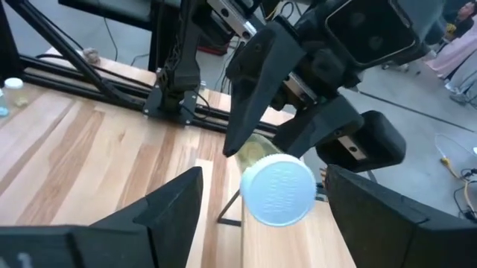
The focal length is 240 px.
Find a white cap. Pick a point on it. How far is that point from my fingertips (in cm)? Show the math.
Where the fingertips would meet: at (264, 176), depth ≈ 10.9 cm
White cap: at (279, 182), depth ≈ 9.0 cm
Forward = object depth - fingertip depth = 9.0 - 10.9 = -1.9 cm
Right of the fingertips ≈ 0.4 cm
Down from the fingertips ≈ -0.1 cm
Distance = √(forward² + right² + down²) = √((-1.9)² + 0.4² + (-0.1)²) = 1.9 cm
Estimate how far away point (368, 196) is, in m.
0.075
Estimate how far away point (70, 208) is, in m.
0.426
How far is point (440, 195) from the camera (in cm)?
220.3
